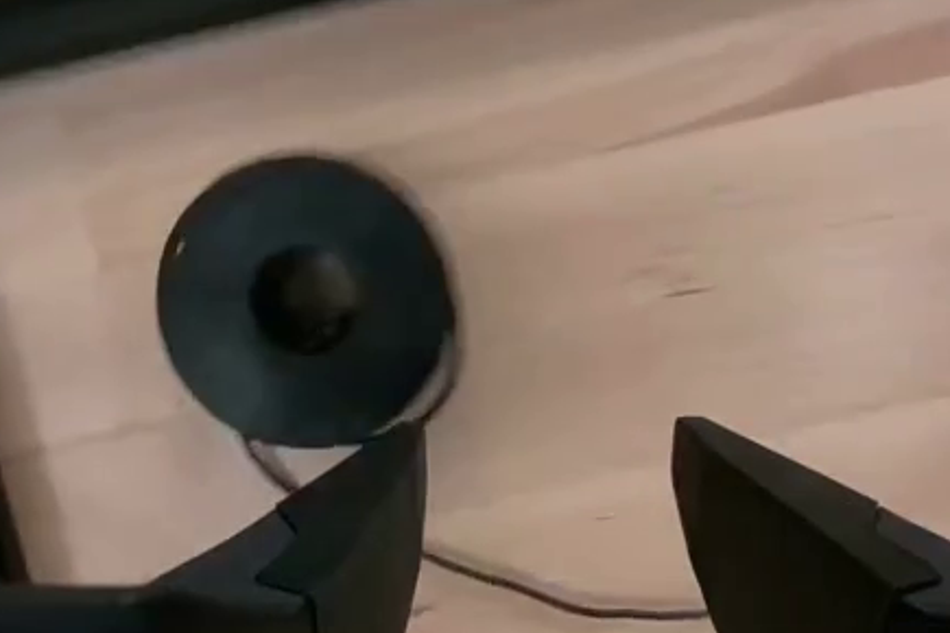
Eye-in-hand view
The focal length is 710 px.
required lateral move for the small round black spool near x=302, y=300 = left
tool tip to the small round black spool near x=302, y=300 along axis = 77 mm
